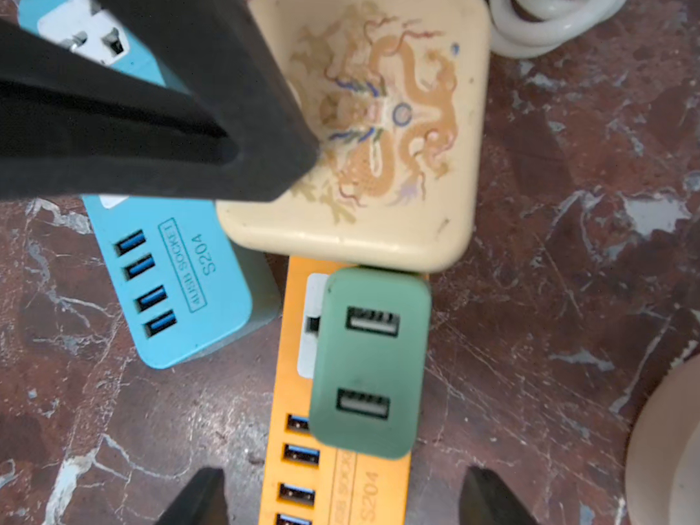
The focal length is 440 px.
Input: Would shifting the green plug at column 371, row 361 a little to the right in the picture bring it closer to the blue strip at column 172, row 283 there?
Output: no
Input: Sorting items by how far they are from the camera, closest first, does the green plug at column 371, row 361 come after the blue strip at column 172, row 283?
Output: no
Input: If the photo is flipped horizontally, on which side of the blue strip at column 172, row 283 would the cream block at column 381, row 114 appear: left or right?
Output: left
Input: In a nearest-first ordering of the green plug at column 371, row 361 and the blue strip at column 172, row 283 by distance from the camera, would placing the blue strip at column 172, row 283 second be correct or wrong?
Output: correct
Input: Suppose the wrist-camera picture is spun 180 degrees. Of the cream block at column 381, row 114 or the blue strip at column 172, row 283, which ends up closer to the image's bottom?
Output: the cream block
